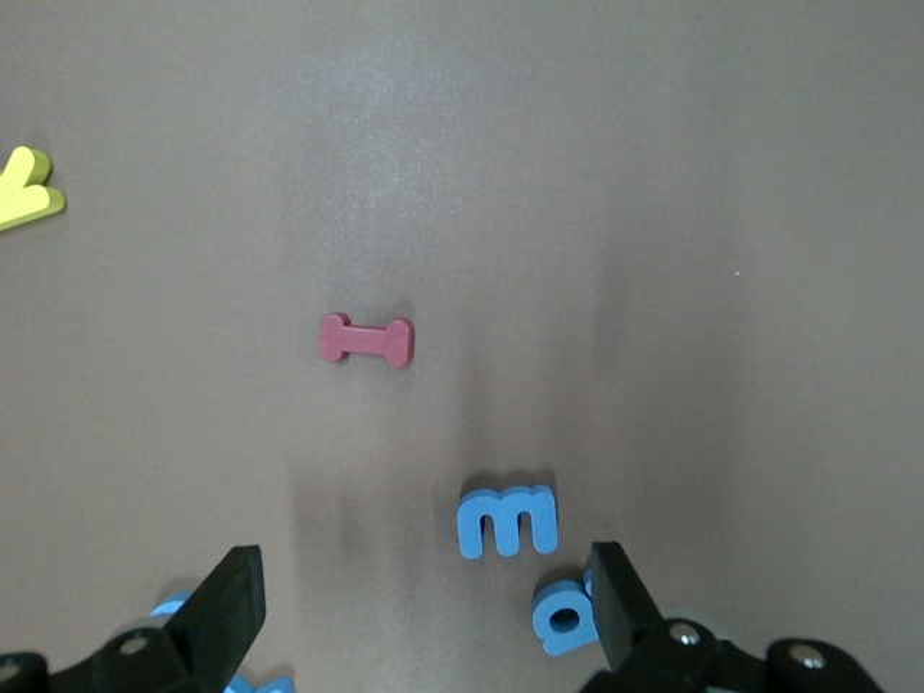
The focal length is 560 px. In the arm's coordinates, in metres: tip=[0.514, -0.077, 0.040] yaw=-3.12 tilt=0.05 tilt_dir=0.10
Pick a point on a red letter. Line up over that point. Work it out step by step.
Red letter: at (368, 341)
Going straight down, the gripper lands at: (441, 490)
Offset right in the picture: about -0.024 m
Offset up in the picture: about 0.059 m
Picture right, in the arm's axes = (cos(yaw), sin(yaw)) = (cos(-3.12), sin(-3.12)) = (-1.000, -0.022)
Picture up, in the arm's axes = (-sin(yaw), cos(yaw)) = (0.022, -1.000)
Move = offset right * picture right + offset up * picture up = -0.024 * (-1.000, -0.022) + 0.059 * (0.022, -1.000) = (0.025, -0.058) m
Target = tip + move = (0.514, -0.077) + (0.025, -0.058) = (0.539, -0.135) m
Length of the move = sqrt(0.025^2 + (-0.058)^2) = 0.063 m
Lined up before the move (within 0.02 m)? 0.063 >= 0.02, so no
